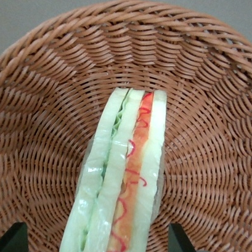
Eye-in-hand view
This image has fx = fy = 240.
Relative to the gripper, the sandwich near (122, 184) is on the right.
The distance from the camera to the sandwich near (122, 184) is 15.1 cm.
